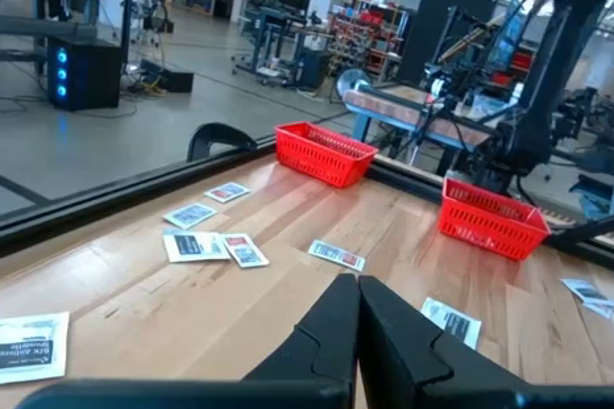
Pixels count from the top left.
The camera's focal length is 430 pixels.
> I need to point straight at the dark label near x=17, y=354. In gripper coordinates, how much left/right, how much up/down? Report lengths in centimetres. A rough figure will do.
Left 20 centimetres; down 11 centimetres
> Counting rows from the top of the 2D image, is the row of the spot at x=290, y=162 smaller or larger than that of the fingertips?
Smaller
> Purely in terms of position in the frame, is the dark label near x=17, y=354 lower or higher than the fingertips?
Lower
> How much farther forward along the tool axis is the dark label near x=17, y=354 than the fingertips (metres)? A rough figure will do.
0.12 metres
